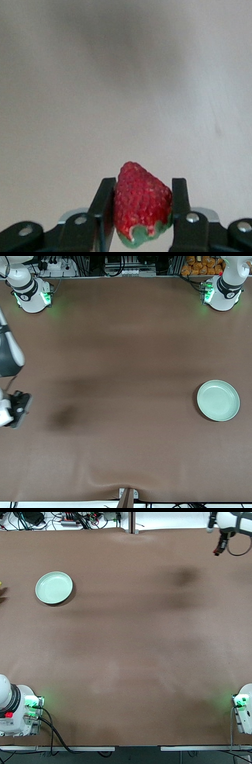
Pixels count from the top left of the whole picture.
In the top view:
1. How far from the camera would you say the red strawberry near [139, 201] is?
~13.1 cm
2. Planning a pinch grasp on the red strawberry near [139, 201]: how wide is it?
~2.6 cm
